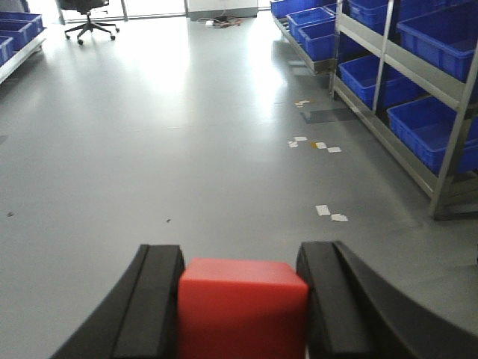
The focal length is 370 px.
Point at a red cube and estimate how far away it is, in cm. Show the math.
Location: (241, 308)
Edges: (178, 308), (305, 308)
Apparent size = 305 - 178 = 127 px
Physical size ≈ 3.3 cm
Distance from the camera = focal length × physical size / apparent size = 370 × 3.3 / 127 = 9.6 cm
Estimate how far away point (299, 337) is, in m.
0.098
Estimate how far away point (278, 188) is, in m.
1.777
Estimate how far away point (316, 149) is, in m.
2.058
